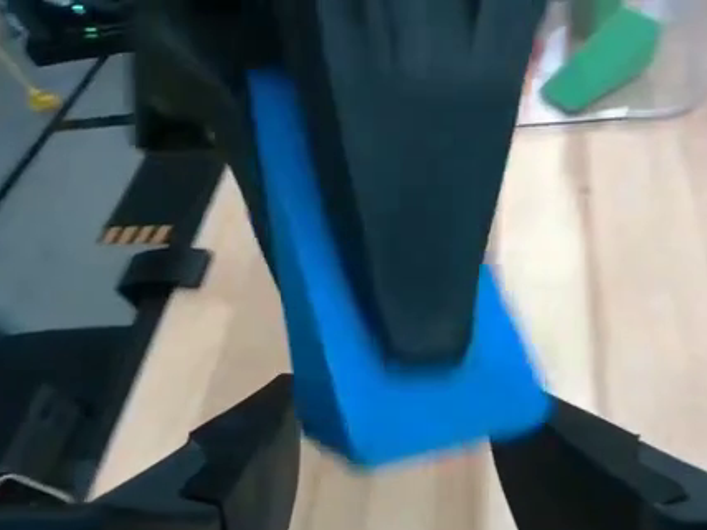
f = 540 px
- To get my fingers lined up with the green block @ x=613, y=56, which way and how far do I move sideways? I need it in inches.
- About 5.6 inches to the right.
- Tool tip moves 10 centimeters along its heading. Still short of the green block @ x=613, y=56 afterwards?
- yes
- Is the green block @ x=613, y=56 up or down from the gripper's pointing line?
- You'd move up.
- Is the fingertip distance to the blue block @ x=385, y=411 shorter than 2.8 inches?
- yes
